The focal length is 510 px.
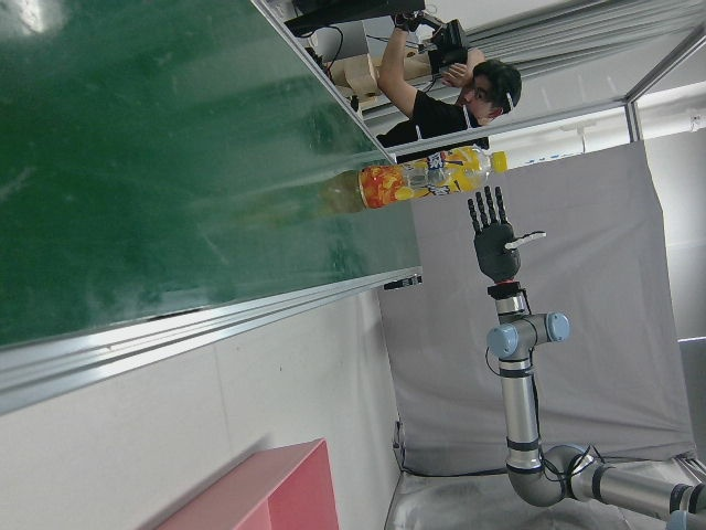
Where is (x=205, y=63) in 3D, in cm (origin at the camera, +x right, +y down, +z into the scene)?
(-9.3, -12.5, 31.7)

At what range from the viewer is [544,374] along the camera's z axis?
5.489ft

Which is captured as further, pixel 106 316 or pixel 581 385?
pixel 581 385

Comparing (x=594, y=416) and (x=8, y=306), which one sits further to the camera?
(x=594, y=416)

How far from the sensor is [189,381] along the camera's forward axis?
60.5cm

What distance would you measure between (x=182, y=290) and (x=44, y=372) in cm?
8.8

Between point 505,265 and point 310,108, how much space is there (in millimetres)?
949

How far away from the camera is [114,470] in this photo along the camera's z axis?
0.46 metres

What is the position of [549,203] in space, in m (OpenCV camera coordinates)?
(0.631, -0.197, 1.649)

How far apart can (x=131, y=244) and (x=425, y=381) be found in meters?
1.64

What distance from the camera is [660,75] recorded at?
1340 mm

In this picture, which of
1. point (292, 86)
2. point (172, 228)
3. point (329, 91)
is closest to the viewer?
point (172, 228)

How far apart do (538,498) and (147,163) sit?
1308 millimetres

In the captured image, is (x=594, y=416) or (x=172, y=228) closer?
(x=172, y=228)

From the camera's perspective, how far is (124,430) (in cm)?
48.6

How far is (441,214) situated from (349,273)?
45.89 inches

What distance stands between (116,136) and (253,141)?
0.528 ft

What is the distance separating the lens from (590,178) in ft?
5.31

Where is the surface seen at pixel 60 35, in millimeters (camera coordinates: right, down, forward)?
(-113, -87, 194)

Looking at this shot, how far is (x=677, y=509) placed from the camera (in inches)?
41.80

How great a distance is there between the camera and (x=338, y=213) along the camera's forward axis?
0.60 meters

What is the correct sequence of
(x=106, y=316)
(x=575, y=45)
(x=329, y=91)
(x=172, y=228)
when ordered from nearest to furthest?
(x=106, y=316), (x=172, y=228), (x=329, y=91), (x=575, y=45)

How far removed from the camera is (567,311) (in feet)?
5.42
